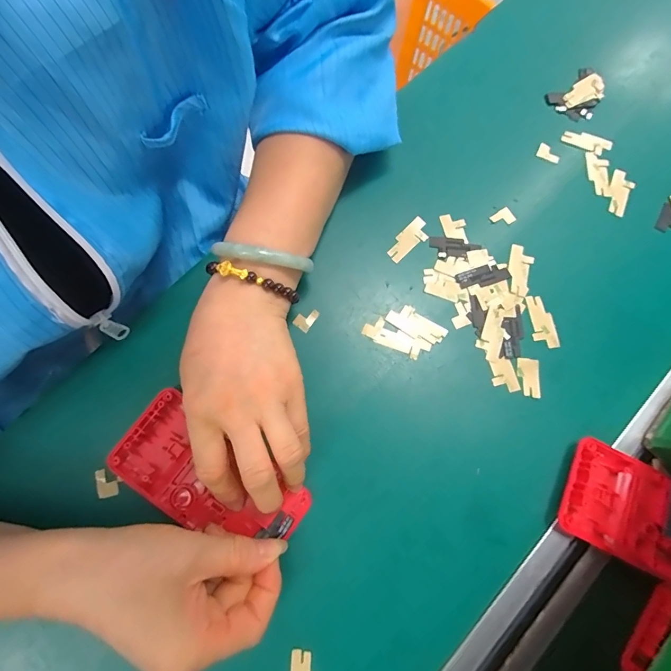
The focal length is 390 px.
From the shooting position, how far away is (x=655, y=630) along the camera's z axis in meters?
0.234

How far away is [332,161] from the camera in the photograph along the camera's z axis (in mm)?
260

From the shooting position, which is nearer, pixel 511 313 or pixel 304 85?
pixel 304 85

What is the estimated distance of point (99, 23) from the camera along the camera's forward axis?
17.3 centimetres

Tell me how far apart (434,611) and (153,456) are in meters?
0.206

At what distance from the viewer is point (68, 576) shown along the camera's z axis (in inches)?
7.24

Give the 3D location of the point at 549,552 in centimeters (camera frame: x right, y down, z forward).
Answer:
(13.9, 14.1, 25.1)

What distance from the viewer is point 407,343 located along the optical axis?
279 millimetres

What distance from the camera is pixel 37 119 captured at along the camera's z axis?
0.574 ft

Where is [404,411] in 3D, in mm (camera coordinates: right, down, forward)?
(48, 54, 271)

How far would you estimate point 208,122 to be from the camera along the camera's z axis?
24.3 centimetres

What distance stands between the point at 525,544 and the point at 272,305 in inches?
8.84

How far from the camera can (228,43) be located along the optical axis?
20.7 centimetres

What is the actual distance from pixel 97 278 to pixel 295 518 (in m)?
0.182

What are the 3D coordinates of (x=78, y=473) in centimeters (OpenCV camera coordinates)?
(-16.8, 9.0, 25.2)

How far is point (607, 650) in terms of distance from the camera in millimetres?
239

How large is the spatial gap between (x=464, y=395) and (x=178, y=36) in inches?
10.83

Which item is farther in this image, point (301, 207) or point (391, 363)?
point (391, 363)

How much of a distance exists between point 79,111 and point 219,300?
113 mm

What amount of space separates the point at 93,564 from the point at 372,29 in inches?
14.18
